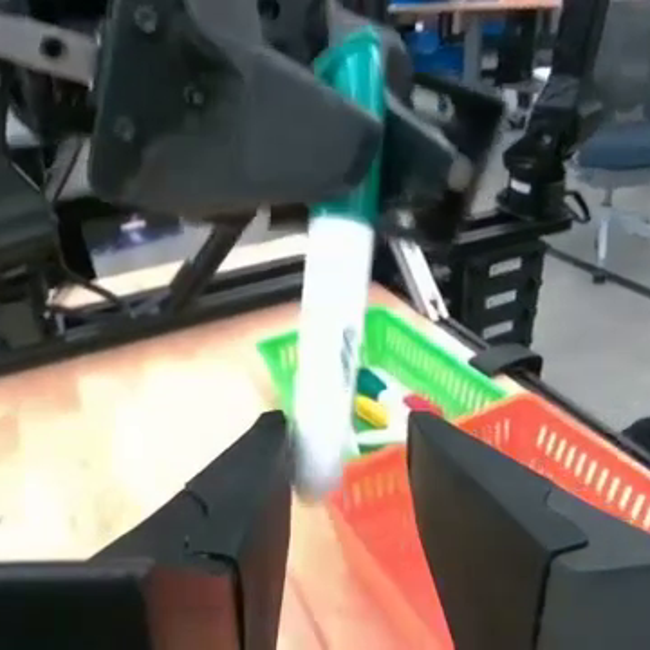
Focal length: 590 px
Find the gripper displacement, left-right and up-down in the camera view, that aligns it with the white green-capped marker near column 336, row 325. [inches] 0.1 left / 0.8 up
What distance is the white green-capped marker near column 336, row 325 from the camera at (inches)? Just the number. 4.2
